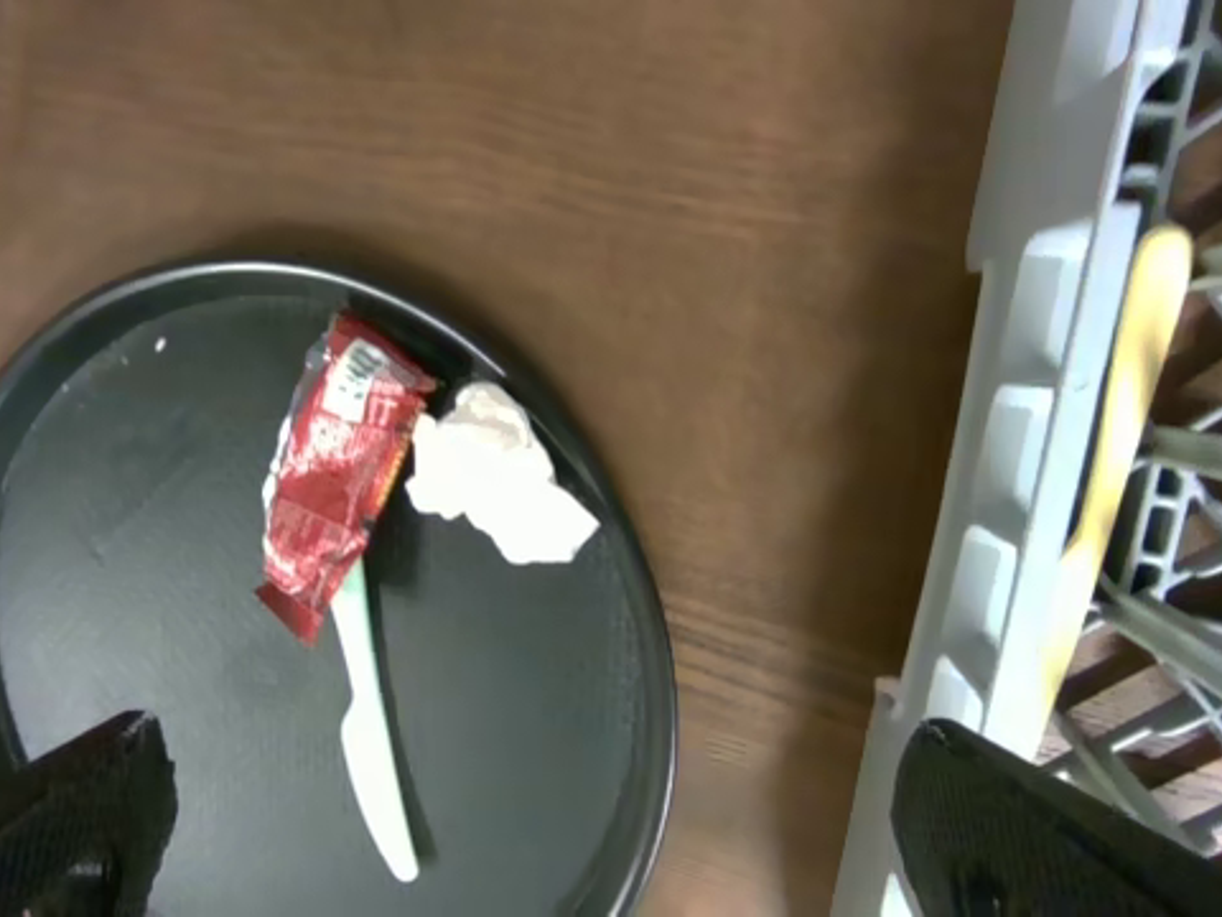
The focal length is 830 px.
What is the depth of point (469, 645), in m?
0.346
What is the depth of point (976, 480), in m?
0.237
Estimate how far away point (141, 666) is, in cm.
39.3
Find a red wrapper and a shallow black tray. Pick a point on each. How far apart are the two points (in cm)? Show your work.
Red wrapper: at (357, 398), depth ~ 32.7 cm
Shallow black tray: at (98, 615), depth ~ 39.7 cm
Offset across the image ~ 17.3 cm
Depth offset = 39.7 - 32.7 = 7.0 cm
Straight-line distance = sqrt(offset across the image**2 + depth offset**2) = sqrt(17.3**2 + 7.0**2) = 18.7 cm
